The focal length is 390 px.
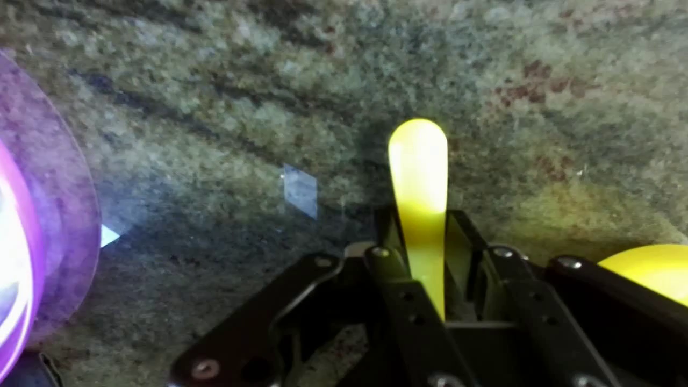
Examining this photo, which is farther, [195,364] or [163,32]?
[163,32]

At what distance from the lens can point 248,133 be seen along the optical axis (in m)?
0.157

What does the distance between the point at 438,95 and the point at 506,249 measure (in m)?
0.065

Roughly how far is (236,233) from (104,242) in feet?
0.187

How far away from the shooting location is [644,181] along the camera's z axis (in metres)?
0.168

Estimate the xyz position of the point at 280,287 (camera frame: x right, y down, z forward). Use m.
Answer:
(-0.018, 0.025, 0.107)

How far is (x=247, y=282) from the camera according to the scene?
0.177 metres

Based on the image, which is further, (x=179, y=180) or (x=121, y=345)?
(x=121, y=345)

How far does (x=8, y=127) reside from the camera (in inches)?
6.07

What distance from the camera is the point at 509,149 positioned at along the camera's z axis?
0.162 m

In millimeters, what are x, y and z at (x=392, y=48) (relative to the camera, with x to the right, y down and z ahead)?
(17, -55, 149)

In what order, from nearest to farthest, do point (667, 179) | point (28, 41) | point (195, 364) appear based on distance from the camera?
point (195, 364) → point (28, 41) → point (667, 179)

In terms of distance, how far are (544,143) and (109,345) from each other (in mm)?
215

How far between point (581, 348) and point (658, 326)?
3.4cm

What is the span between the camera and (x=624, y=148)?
0.164 meters

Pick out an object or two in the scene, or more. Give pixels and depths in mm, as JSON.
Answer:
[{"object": "yellow spoon", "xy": [420, 166], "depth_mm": 147}]

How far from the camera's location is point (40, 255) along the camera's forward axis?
15.6cm

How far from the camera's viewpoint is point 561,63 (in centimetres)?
15.2
